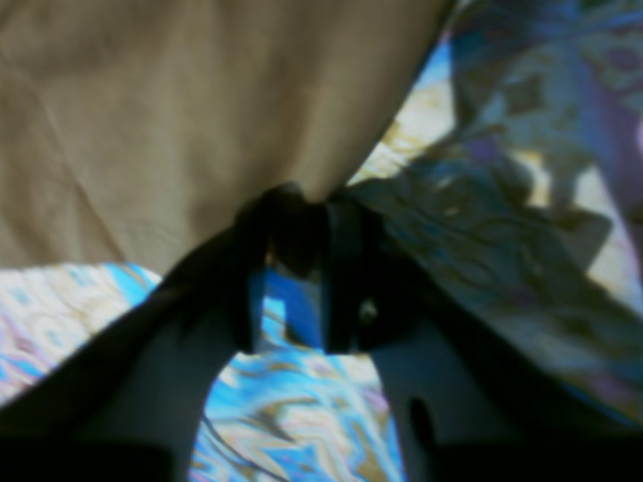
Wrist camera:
Question: is the surface at 409,33 nearer to camera compared to the surface at 157,69
(yes/no)
Answer: Yes.

Question: The t-shirt at 139,133 from the surface at 157,69, distance? Give it in cm.
Answer: 2.3

Question: Tell me whether the surface at 159,154 is closer to the camera than the surface at 343,165. (yes/no)
Answer: No.

Question: what is distance of the surface at 219,156 to the camera
Give it in cm.
Answer: 11.5

Question: Out of the surface at 441,24 and the t-shirt at 139,133, which is closer in?
Answer: surface at 441,24

Question: Could you tell me how far apart the surface at 441,24 and the surface at 384,446 really are? Give it in cm.
Answer: 15.4

Question: please estimate depth for the surface at 384,446
Give it in cm.
Answer: 15.5

